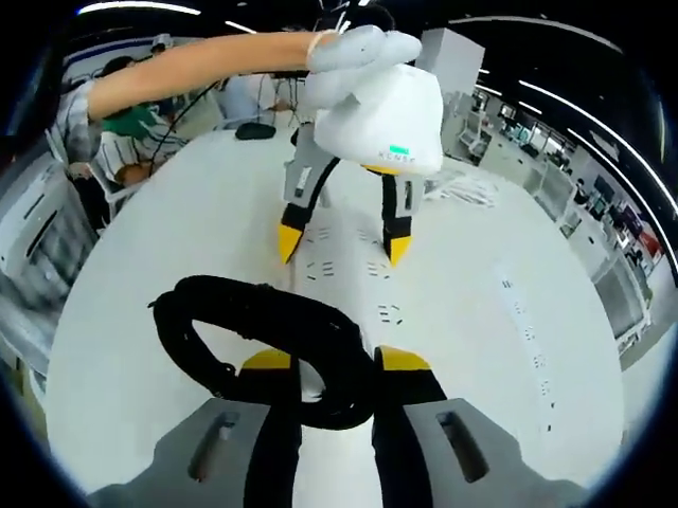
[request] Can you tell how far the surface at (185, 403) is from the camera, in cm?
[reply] 11.3 cm, roughly.
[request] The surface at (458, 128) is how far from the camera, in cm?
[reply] Estimated at 280.5 cm.
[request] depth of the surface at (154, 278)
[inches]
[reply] Its depth is about 7.0 in.
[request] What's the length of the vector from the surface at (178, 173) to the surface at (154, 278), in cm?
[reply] Roughly 24.6 cm in a straight line.
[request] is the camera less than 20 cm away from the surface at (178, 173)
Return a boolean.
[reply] false
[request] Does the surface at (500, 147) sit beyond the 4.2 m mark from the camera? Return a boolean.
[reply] false
